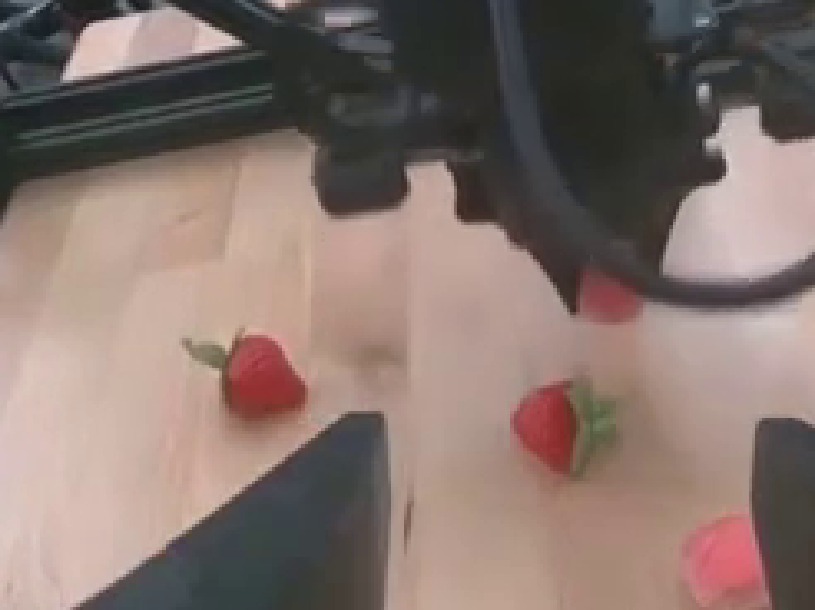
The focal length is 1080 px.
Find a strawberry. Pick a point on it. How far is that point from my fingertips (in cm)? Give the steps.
Where the fingertips would meet: at (592, 490), depth: about 10.9 cm
Strawberry: at (561, 419), depth: about 39.2 cm
Forward = object depth - fingertip depth = 39.2 - 10.9 = 28.3 cm
Right of the fingertips: about 1.6 cm
Down from the fingertips: about 2.2 cm
Total distance = sqrt(forward^2 + right^2 + down^2) = sqrt(28.3^2 + 1.6^2 + 2.2^2) = 28.4 cm
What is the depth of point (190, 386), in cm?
47.6
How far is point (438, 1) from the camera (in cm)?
25.3
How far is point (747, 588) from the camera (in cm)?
33.6
